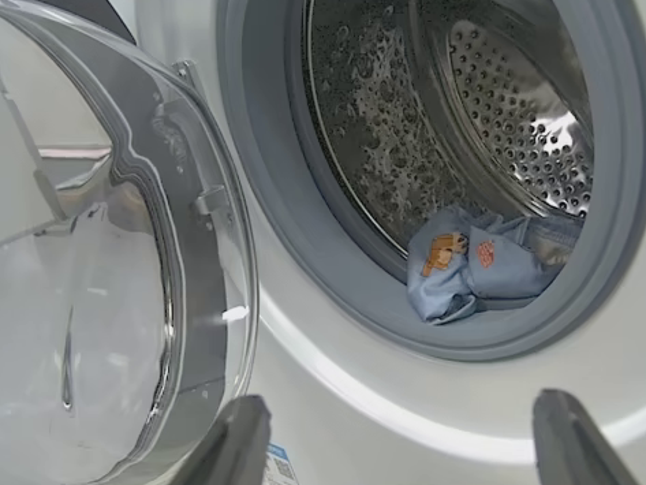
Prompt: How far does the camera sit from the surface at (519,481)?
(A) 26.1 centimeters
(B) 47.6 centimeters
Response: B

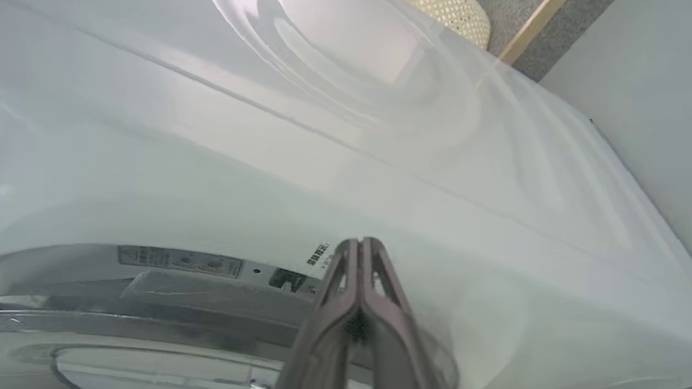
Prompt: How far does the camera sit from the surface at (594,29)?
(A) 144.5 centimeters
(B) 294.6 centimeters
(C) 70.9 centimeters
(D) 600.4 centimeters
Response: C

